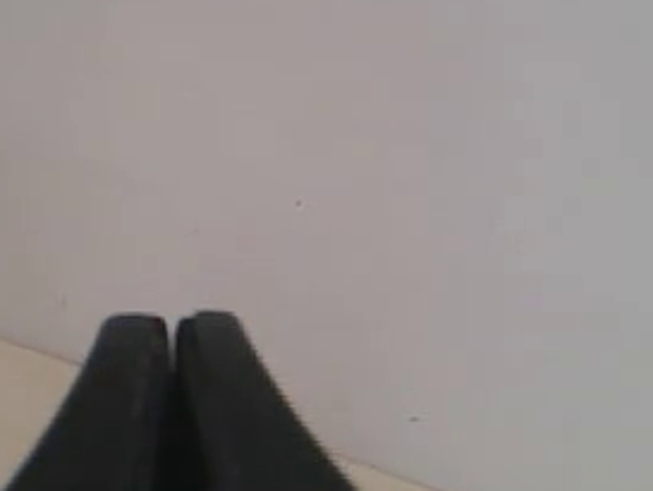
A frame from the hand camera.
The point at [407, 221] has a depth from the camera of 29 inches.
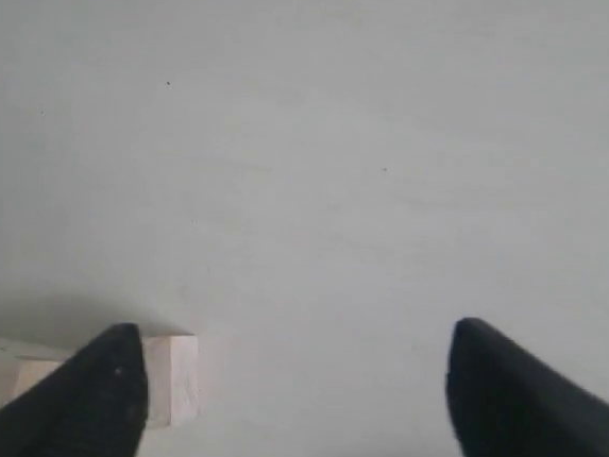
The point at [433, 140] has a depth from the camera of 11 inches.
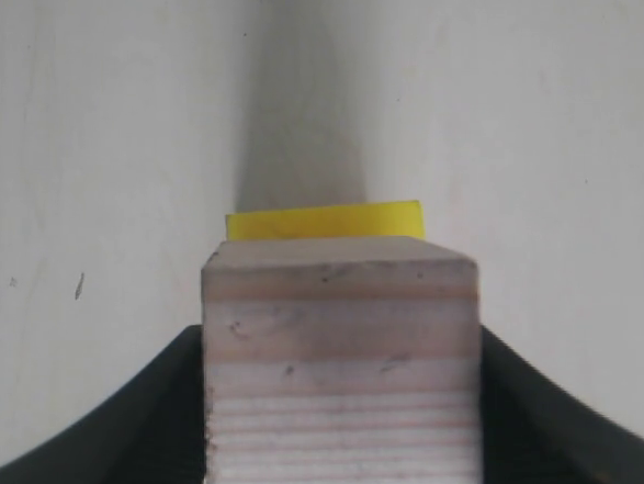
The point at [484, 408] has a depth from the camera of 4 inches.
